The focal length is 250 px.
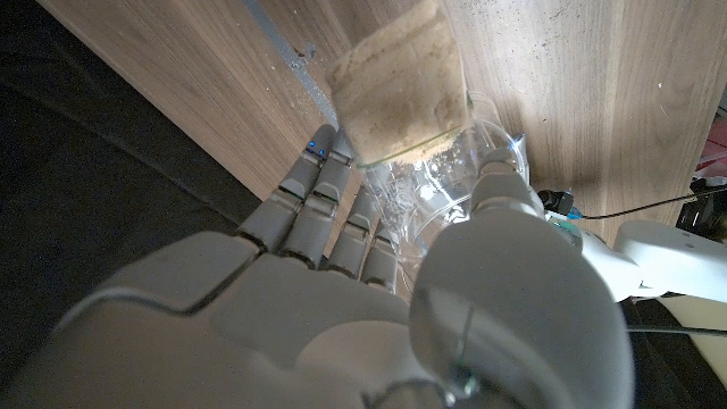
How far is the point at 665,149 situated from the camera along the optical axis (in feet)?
1.186

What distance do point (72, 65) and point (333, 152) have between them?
20.44 inches

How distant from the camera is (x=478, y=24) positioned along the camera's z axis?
0.290 metres

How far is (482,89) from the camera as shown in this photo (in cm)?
33.9

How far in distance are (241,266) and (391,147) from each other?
68 millimetres

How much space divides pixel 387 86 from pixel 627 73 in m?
0.382

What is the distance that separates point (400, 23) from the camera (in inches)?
3.70

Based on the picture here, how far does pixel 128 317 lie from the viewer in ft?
0.170

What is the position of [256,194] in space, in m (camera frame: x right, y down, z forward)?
(-0.254, -0.040, 0.572)

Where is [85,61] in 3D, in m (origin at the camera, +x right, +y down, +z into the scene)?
(-0.431, -0.214, 0.386)

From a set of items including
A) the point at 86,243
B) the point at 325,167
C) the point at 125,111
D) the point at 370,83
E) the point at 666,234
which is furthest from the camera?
the point at 125,111

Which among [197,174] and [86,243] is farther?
[197,174]

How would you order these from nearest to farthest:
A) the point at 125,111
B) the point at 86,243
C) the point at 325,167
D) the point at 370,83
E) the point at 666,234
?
the point at 370,83 < the point at 325,167 < the point at 666,234 < the point at 86,243 < the point at 125,111

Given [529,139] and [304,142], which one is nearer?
[529,139]

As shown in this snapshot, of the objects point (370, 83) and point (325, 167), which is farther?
point (325, 167)

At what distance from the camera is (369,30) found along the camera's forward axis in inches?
12.45

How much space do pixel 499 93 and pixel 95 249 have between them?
58.1cm

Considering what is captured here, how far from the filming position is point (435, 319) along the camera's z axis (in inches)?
1.90

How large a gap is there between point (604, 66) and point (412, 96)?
0.355m

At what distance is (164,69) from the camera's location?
38.9cm

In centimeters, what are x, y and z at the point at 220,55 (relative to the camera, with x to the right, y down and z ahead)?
(-21.0, -21.0, 36.1)

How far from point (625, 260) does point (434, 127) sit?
364mm

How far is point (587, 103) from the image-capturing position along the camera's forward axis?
33.3 cm
